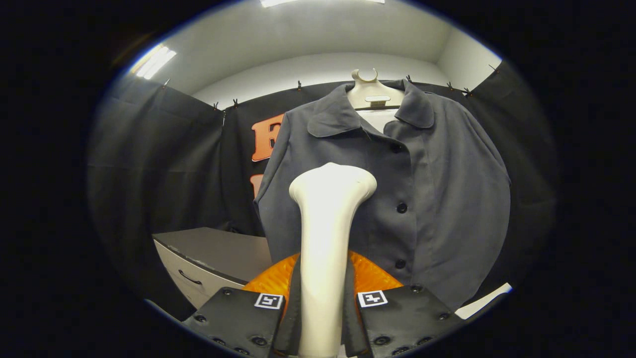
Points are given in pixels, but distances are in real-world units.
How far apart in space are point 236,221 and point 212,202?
0.239m

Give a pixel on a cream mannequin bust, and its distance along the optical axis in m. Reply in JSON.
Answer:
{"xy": [371, 91], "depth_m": 0.275}

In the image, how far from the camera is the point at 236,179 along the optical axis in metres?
1.067

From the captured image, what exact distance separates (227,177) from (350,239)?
3.781 feet

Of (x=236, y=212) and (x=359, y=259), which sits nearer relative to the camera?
(x=359, y=259)

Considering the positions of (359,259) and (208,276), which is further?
(208,276)

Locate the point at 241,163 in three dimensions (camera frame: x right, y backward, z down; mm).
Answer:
(-579, -1073, -185)

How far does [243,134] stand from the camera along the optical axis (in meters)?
1.076

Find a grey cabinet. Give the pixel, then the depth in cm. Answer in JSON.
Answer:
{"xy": [213, 258], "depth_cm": 31.0}

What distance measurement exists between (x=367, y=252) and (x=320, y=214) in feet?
0.443

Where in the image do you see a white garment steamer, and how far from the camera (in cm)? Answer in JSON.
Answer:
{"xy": [327, 234], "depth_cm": 11.5}

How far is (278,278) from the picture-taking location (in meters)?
0.091

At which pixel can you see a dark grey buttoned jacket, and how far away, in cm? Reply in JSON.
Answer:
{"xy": [427, 199], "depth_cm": 19.7}

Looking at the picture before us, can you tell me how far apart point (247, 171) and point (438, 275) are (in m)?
1.155

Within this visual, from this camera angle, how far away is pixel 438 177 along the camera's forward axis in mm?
198

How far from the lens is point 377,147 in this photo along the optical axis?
22.4cm

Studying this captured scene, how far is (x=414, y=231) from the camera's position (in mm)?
190

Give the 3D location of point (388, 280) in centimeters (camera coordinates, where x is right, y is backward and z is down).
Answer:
(4.4, -8.2, 7.1)

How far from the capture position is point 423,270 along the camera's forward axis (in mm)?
176

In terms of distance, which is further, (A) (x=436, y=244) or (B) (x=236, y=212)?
(B) (x=236, y=212)

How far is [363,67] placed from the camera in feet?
4.046
